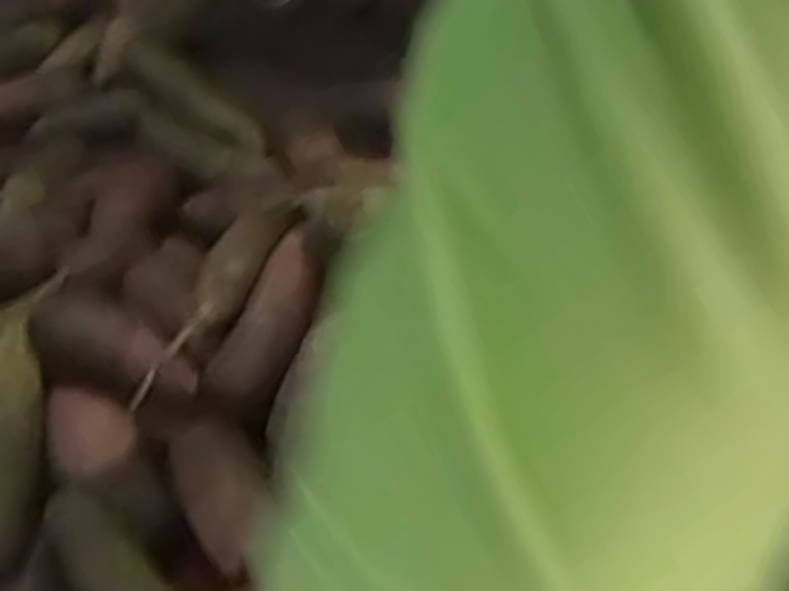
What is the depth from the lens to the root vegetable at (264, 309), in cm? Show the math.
Edges: (302, 232), (209, 390)
Real size across the view ≈ 15.4 cm
Apparent size = sqrt((302 - 209)^2 + (390 - 232)^2) = 183 px
Focal length ≈ 1030 px
Depth = focal length * real size / apparent size = 1030 * 15.4 / 183 = 86.7 cm
